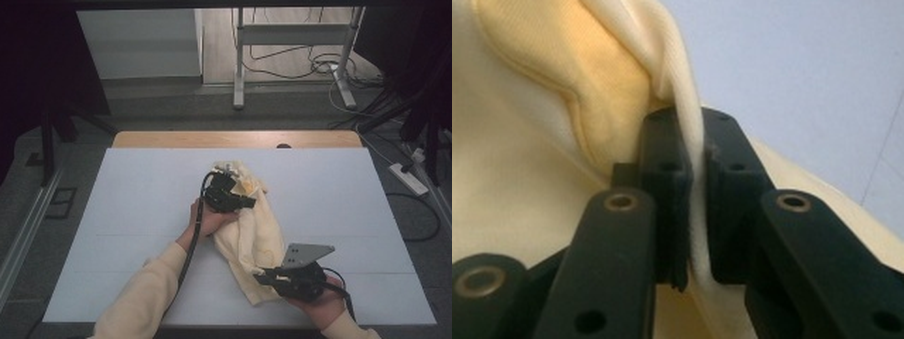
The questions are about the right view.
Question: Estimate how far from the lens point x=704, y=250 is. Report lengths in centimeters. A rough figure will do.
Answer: Approximately 10 centimeters.

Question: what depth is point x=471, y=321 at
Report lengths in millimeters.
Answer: Approximately 53 millimeters.

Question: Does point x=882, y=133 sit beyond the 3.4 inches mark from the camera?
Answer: Yes.

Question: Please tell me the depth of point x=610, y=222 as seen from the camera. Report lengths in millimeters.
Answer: Approximately 74 millimeters.

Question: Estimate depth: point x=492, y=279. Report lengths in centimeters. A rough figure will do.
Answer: Approximately 6 centimeters.

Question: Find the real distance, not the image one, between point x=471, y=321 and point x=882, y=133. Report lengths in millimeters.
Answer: Approximately 213 millimeters.

